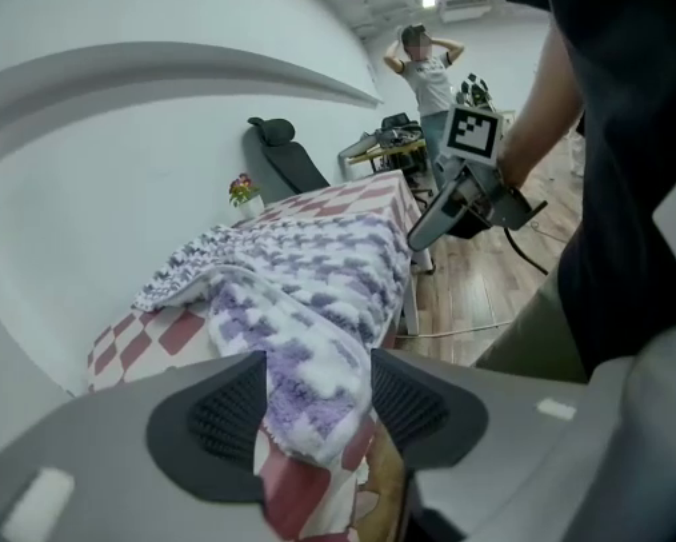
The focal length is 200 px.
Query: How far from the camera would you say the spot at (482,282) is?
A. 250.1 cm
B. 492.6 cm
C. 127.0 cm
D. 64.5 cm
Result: C. 127.0 cm
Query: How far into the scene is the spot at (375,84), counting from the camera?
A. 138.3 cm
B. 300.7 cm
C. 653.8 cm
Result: B. 300.7 cm
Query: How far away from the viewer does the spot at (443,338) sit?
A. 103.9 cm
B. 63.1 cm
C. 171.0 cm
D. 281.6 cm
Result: A. 103.9 cm
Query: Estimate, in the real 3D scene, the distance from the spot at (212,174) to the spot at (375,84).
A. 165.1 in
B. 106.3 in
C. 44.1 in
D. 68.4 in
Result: A. 165.1 in
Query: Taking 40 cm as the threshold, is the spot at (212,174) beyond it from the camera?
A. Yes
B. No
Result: A. Yes
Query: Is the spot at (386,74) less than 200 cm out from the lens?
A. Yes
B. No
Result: B. No
